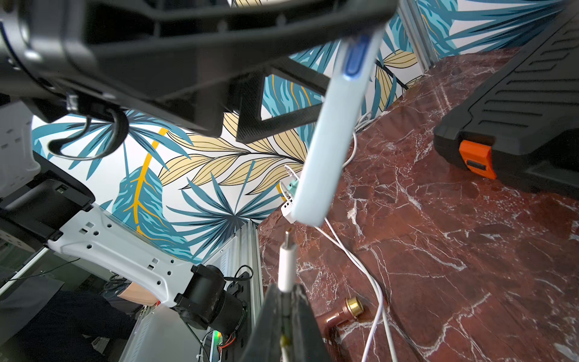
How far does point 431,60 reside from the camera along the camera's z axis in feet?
1.957

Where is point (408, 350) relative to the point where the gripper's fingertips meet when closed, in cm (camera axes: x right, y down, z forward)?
(14.0, 13.2, 13.5)

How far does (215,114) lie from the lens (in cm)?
11.3

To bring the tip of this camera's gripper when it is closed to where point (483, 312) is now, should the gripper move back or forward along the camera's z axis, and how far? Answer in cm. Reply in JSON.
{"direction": "forward", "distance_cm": 11.6}

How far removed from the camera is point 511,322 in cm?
19.4

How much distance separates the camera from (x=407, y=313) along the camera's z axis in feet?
0.829

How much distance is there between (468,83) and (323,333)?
542 mm

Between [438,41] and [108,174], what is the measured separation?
3.226ft

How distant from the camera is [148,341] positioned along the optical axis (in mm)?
625

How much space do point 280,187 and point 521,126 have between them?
0.538 m

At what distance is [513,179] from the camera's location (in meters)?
0.242

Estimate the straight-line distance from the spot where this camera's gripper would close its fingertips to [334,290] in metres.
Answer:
0.281

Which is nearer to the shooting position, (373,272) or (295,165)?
(373,272)

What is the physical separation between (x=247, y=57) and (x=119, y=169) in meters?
0.691

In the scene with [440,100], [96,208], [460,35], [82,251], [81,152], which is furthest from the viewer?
[81,152]

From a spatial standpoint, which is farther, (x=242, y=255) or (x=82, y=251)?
(x=242, y=255)

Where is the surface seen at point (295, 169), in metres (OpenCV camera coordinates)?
(0.037, -0.026, 0.671)

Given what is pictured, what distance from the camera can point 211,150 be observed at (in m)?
0.601

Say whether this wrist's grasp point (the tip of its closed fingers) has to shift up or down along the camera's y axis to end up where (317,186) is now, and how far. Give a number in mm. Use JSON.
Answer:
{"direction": "up", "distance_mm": 48}

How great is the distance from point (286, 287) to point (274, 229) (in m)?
0.501

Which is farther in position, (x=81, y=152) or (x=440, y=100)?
(x=81, y=152)

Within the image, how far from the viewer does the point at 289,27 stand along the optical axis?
54mm

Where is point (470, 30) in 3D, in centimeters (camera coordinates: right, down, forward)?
(43.6, -32.0, 47.3)

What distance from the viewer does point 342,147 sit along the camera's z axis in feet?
0.190

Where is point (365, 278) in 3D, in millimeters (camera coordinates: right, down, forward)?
(125, 145, 314)

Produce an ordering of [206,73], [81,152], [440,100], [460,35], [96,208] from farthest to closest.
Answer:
[81,152]
[460,35]
[440,100]
[96,208]
[206,73]

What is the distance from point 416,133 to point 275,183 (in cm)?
40.8
